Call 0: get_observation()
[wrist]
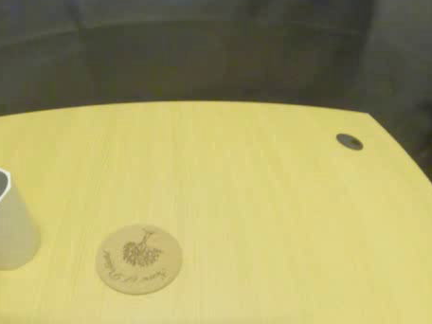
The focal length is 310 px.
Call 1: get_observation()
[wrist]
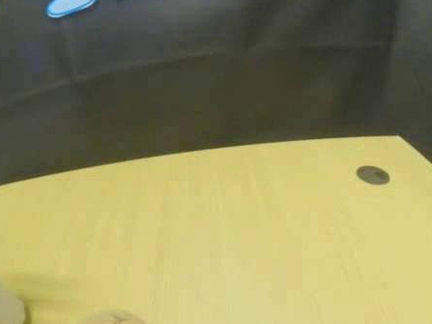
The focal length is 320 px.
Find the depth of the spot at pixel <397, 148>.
55.4 cm
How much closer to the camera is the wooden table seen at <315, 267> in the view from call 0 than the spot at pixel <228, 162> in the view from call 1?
24.2 cm
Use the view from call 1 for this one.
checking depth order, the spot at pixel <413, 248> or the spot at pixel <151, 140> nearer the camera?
the spot at pixel <413, 248>
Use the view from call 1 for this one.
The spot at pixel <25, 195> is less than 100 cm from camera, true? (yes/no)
yes
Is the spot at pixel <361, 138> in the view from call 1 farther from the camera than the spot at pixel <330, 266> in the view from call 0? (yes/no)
yes
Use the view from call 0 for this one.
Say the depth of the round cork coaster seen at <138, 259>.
30.6 cm
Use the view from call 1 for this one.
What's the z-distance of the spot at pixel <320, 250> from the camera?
33.3 cm
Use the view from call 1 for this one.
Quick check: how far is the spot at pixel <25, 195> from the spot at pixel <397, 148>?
76.9 cm
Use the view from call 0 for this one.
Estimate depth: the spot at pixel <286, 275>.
30.9 cm
